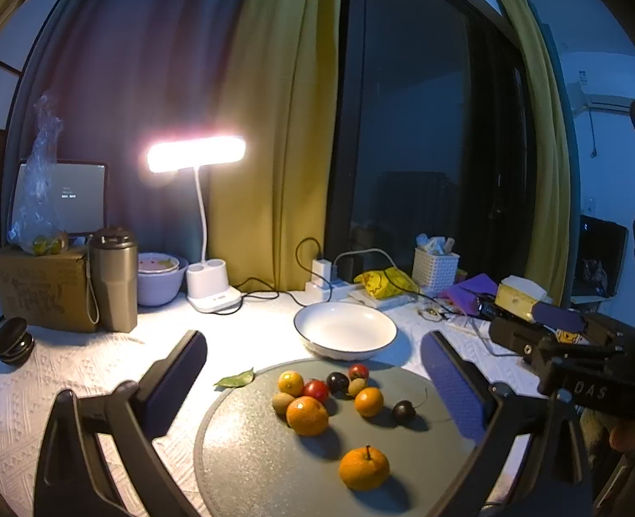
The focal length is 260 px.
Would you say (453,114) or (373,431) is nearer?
(373,431)

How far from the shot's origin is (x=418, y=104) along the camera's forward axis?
0.729 metres

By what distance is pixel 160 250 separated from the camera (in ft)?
1.722

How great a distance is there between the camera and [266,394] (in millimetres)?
281

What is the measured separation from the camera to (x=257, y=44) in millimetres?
377

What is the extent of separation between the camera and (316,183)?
544 mm

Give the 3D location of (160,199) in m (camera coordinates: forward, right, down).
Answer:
(0.492, -0.351, -0.133)

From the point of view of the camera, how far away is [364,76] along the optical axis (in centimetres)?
60.7

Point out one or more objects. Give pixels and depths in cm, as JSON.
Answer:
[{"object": "fruits", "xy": [316, 390], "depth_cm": 26.8}, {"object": "round grey board", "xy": [246, 474], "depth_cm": 16.7}]

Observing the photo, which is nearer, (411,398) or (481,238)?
(411,398)

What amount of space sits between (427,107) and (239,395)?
99.1 cm

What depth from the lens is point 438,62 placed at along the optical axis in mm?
737

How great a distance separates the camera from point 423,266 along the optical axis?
65.3cm

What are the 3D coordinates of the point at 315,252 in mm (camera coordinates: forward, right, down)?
(617, -5, -14)

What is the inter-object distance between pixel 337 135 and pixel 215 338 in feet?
1.837

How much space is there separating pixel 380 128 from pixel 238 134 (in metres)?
0.434

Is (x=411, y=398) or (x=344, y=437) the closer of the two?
(x=344, y=437)

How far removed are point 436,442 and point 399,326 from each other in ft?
0.942
